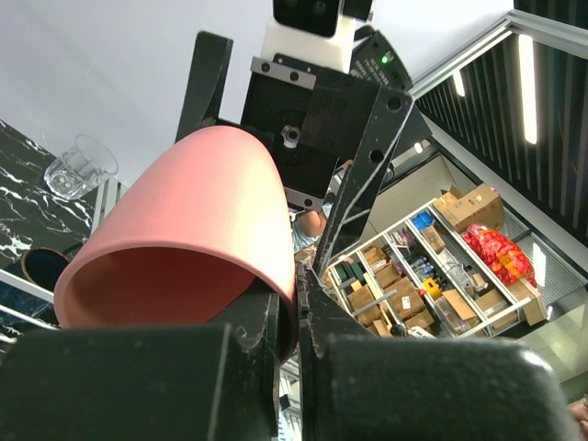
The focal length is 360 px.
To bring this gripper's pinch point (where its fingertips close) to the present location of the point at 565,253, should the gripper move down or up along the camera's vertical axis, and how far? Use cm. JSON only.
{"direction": "down", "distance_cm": 27.9}

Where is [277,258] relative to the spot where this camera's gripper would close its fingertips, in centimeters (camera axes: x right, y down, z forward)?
(-0.4, -0.9, -4.1)

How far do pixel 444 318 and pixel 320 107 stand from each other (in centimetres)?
371.8

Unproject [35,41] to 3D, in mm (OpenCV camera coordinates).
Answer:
(-417, -292, 569)

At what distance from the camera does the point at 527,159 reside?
3.75 metres

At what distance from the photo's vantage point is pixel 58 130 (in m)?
0.67

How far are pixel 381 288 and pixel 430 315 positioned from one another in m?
0.59

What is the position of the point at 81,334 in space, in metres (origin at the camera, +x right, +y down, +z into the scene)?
(-0.021, 0.011, 0.034)

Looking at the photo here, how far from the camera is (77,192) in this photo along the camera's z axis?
2.042 feet

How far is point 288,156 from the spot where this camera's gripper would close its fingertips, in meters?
0.12

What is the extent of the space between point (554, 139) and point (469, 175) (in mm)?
1186

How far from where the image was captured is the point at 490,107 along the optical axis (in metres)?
3.80

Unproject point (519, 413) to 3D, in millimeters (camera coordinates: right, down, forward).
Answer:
(19, 16, 29)

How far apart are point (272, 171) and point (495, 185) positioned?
4.73m

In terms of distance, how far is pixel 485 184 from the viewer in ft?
13.30

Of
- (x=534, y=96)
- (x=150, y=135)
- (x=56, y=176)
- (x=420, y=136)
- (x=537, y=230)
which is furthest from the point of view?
(x=537, y=230)

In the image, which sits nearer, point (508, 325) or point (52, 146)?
point (52, 146)

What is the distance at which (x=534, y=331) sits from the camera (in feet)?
11.24

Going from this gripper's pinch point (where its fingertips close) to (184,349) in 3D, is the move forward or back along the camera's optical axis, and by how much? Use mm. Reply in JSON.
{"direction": "back", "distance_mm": 109}

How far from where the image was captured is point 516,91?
3.31m

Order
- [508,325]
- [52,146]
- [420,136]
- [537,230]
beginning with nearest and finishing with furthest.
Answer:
[52,146]
[420,136]
[508,325]
[537,230]

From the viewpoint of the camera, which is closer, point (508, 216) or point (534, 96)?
point (534, 96)

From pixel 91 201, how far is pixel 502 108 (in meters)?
4.06

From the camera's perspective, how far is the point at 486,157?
14.586 ft

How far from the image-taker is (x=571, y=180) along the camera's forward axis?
11.046 feet

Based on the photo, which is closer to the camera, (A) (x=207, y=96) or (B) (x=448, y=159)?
(A) (x=207, y=96)

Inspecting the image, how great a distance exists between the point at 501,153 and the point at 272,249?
15.611ft
